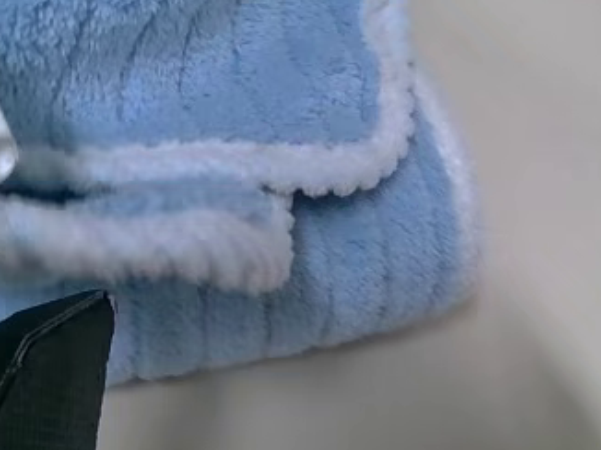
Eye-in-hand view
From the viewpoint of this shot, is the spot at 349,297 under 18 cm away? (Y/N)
Y.
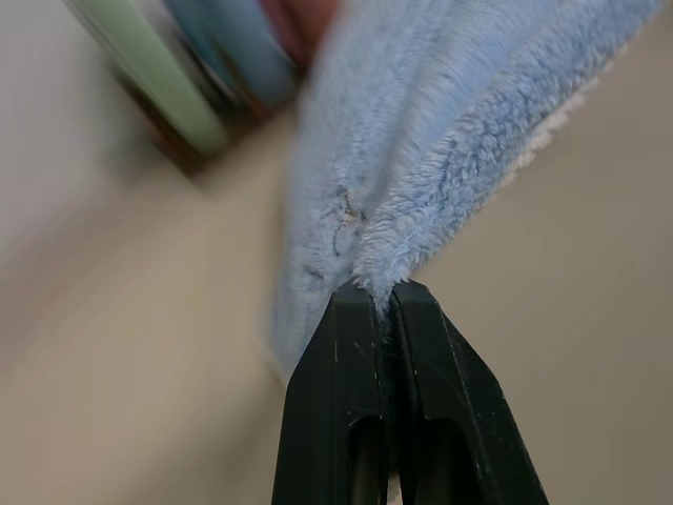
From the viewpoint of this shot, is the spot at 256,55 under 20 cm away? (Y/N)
N.
